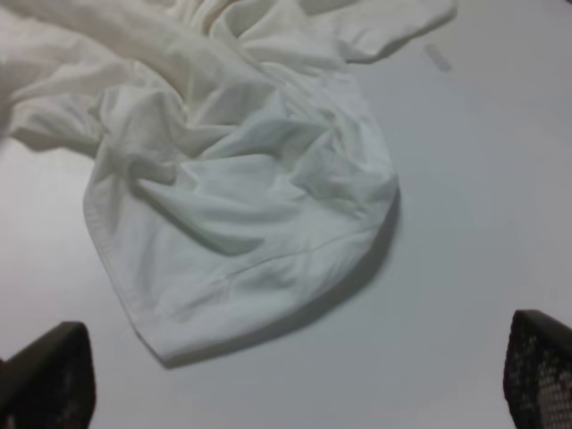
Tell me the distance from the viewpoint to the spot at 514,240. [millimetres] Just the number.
400

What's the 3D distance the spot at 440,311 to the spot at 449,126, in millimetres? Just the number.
162

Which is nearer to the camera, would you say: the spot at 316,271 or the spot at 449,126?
spot at 316,271

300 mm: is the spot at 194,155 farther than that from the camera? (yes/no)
yes

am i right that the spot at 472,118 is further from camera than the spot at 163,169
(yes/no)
yes

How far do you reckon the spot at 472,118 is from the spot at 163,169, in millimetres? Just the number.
259

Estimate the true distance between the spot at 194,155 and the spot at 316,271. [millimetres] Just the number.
120

